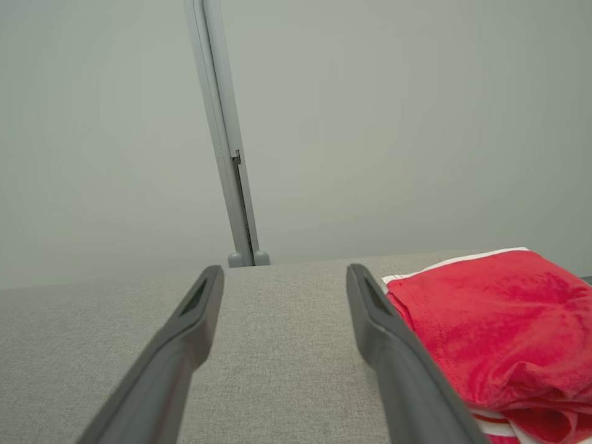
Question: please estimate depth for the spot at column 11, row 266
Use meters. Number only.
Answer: 0.831

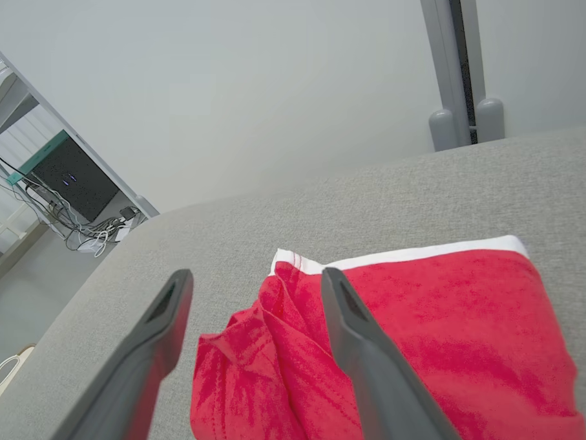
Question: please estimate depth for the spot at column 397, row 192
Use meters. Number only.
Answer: 0.308

